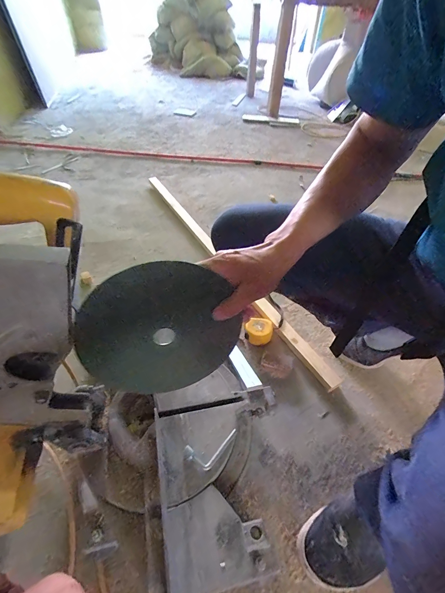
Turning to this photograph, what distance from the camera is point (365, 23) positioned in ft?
6.47

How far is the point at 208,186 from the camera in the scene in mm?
1357

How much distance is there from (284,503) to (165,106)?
2689mm

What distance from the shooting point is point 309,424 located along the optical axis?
0.60 metres

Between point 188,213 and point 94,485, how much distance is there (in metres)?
0.98

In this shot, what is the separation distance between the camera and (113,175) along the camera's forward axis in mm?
1400

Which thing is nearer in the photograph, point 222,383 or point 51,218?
point 51,218

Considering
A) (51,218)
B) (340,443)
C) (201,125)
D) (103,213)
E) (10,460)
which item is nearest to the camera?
(51,218)

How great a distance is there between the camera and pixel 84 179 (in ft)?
4.61

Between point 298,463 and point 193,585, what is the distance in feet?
0.89

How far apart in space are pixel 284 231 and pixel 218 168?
4.137ft

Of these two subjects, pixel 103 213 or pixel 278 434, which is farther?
pixel 103 213

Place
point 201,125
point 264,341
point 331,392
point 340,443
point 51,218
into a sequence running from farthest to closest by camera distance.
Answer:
1. point 201,125
2. point 264,341
3. point 331,392
4. point 340,443
5. point 51,218

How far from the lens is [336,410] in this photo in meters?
0.63

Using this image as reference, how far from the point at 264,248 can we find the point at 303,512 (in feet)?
1.52

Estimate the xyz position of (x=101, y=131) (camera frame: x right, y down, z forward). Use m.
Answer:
(-0.768, -1.047, 1.849)

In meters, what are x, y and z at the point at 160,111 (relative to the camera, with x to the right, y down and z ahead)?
(-0.476, -1.421, 2.245)

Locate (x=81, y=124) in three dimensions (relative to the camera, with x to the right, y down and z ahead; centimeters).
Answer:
(-93.1, -113.6, 193.0)

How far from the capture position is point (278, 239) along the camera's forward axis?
373 millimetres

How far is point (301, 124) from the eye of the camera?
203.9 centimetres

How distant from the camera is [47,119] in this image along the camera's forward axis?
2010 mm

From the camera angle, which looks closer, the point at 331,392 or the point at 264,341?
the point at 331,392

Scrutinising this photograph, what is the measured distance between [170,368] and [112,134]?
194.6cm
